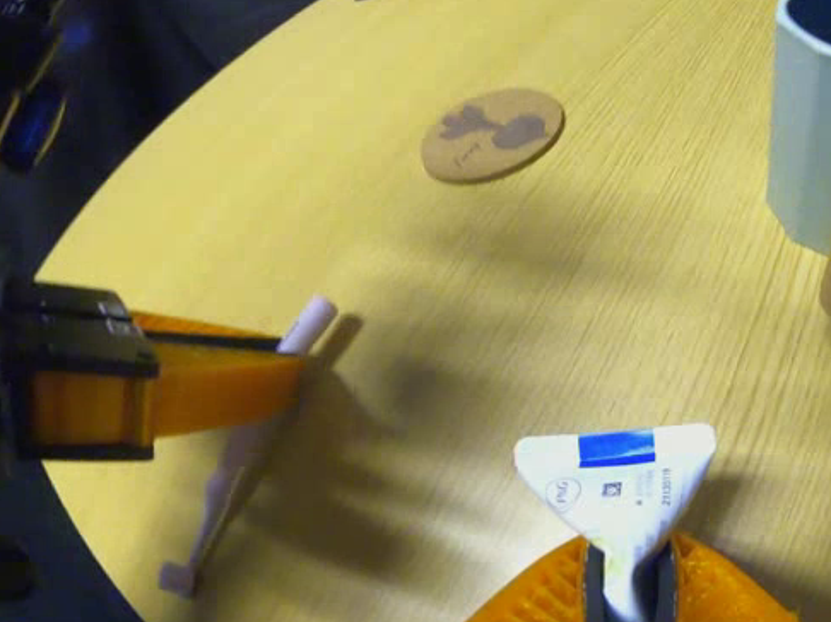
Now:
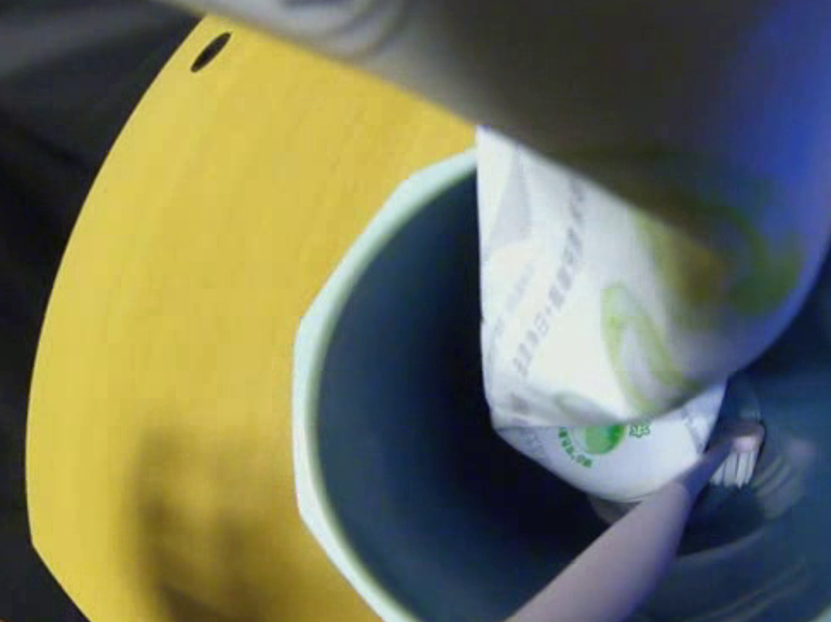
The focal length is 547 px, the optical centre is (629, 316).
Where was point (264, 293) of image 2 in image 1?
[394, 111]
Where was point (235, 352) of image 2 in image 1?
[349, 143]
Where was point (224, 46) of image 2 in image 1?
out of view
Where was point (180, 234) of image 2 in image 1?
[323, 85]
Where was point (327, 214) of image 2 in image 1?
[466, 74]
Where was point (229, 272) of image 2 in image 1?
[366, 102]
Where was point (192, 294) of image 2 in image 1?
[322, 115]
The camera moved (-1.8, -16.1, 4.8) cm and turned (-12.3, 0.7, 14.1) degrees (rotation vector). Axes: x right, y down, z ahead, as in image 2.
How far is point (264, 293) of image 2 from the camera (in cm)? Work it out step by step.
Match in image 1: (394, 111)
Lens distortion: too large to triangulate
Depth by eye ≈ 23.0 cm
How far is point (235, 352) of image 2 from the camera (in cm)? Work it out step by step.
Match in image 1: (349, 143)
Lens distortion: too large to triangulate
Depth by eye ≈ 22.5 cm
